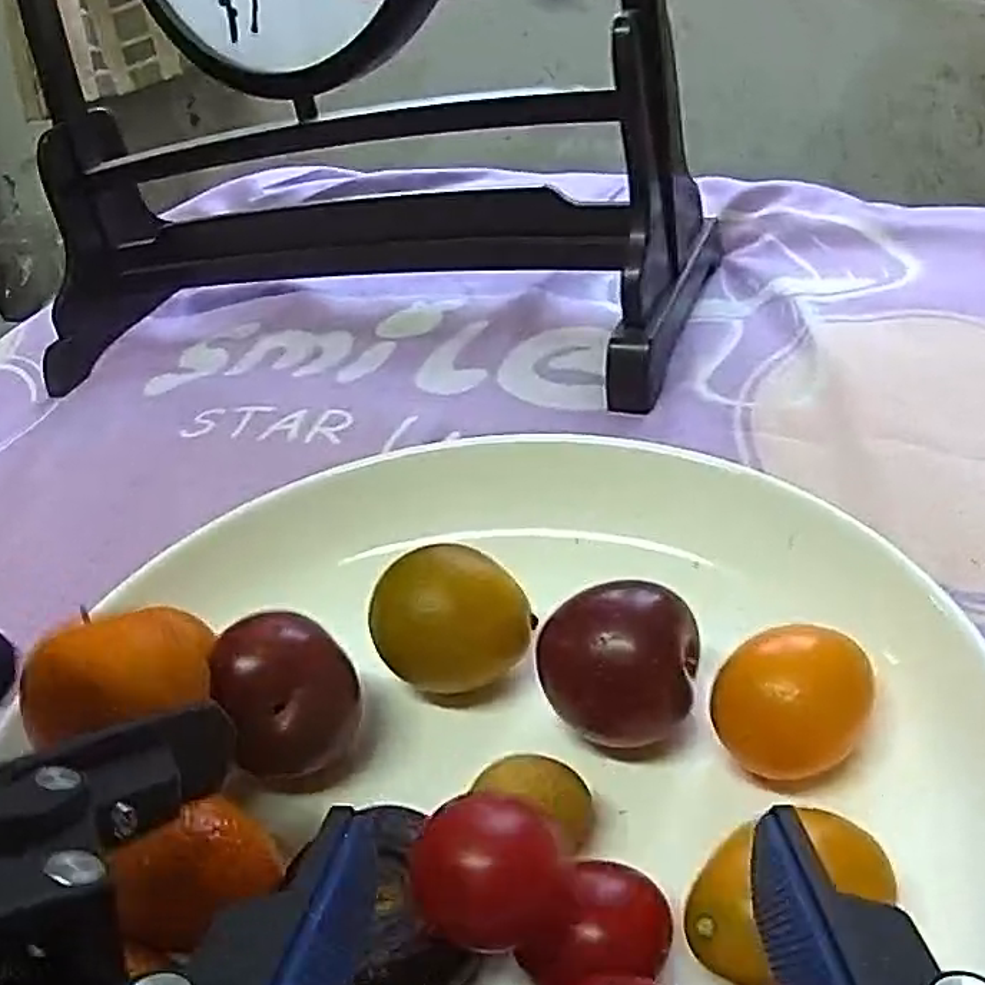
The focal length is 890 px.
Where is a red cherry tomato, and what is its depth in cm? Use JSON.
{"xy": [486, 858], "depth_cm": 14.3}
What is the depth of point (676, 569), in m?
0.245
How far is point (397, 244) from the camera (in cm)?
40.3
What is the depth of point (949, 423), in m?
0.288
